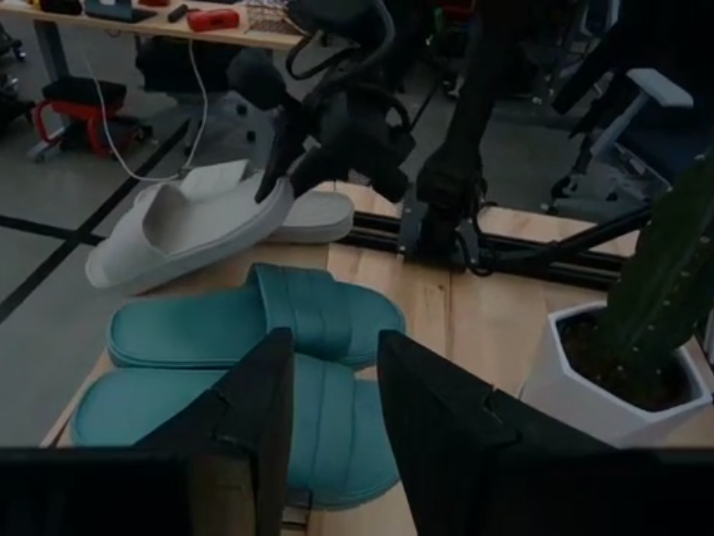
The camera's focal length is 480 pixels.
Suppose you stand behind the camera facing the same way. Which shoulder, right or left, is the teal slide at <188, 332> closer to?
left
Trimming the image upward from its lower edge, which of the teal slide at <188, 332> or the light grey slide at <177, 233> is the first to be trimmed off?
the teal slide
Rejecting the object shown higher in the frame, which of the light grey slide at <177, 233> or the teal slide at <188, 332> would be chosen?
the teal slide
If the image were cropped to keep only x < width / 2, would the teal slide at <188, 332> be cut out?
no
